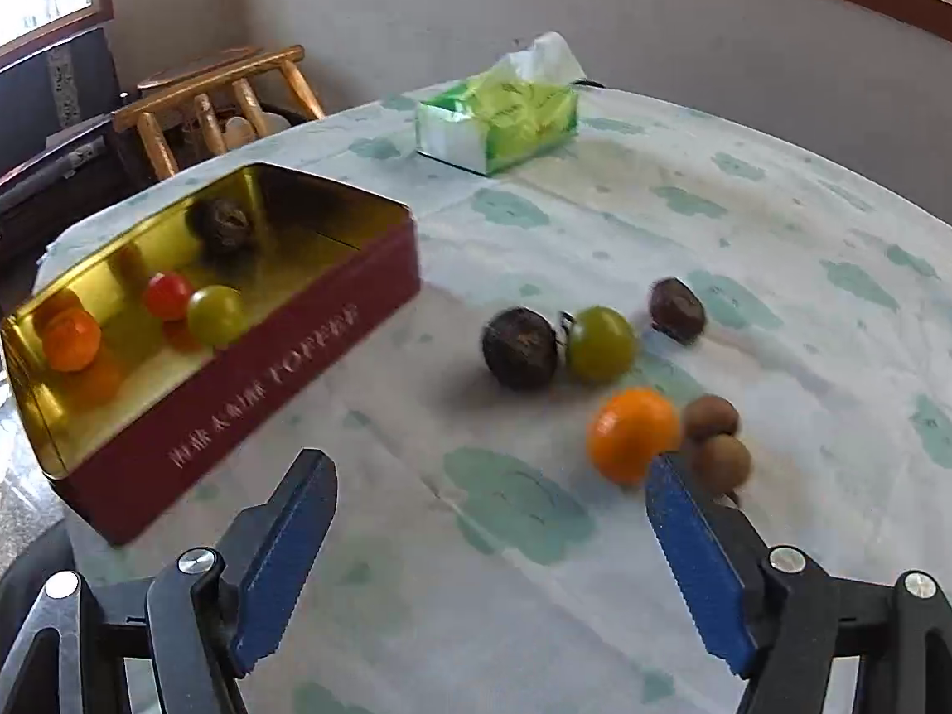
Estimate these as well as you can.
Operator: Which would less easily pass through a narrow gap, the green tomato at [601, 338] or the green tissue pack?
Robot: The green tissue pack.
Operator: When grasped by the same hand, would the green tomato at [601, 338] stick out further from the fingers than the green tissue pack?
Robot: No.
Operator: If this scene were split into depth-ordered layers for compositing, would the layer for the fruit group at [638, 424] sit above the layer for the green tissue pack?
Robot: Yes.
